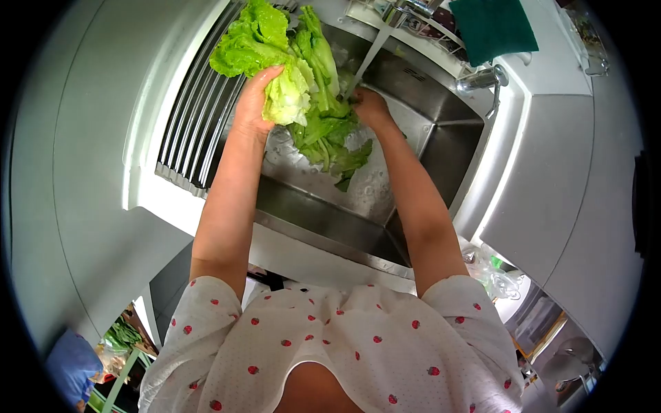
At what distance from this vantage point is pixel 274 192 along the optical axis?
1.833 feet

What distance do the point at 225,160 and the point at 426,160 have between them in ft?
1.720

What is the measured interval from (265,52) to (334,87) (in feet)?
0.402

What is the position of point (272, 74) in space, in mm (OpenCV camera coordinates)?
(-63, -152, 209)

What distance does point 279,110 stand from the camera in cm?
25.5

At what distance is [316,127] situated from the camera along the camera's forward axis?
474 mm

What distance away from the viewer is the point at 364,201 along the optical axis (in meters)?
0.562

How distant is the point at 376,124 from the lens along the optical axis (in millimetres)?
338

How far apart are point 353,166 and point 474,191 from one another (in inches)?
11.78

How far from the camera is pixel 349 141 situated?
1.709ft

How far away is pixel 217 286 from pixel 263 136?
8.01 inches

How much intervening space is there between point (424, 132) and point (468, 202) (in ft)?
0.802

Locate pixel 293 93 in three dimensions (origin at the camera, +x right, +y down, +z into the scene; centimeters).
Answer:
(-3.8, -12.6, 21.3)

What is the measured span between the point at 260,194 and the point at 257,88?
1.228 feet

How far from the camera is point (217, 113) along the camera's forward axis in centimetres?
29.0

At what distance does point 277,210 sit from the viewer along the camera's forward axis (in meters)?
0.572

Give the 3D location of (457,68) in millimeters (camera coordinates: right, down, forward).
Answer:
(235, -245, 268)

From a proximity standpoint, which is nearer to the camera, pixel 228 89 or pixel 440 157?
pixel 228 89

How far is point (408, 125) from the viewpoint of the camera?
50.4 cm
